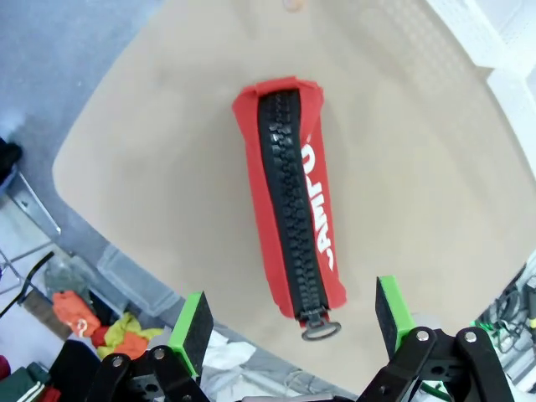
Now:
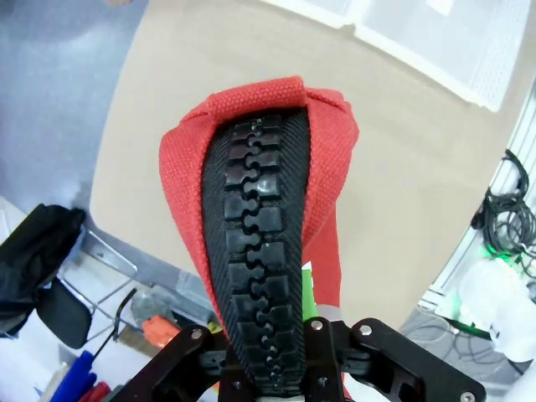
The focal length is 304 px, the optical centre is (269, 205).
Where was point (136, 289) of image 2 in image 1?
[53, 253]
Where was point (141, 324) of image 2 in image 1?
[52, 295]
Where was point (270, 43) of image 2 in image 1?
[410, 41]
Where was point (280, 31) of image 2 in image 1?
[426, 34]
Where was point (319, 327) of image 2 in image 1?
on the gripper
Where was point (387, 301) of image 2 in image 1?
hidden
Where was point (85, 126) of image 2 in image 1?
[55, 54]
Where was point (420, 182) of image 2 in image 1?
[479, 252]
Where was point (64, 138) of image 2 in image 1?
[28, 60]
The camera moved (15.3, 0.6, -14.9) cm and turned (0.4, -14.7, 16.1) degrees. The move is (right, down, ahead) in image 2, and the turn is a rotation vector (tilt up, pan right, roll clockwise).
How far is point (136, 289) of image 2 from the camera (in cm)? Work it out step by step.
Same point in image 1: (53, 253)
Lens distortion: too large to triangulate
Estimated depth ≈ 162.2 cm
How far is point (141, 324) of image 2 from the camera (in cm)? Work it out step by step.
Same point in image 1: (52, 295)
Lens distortion: too large to triangulate
Estimated depth ≈ 151.8 cm
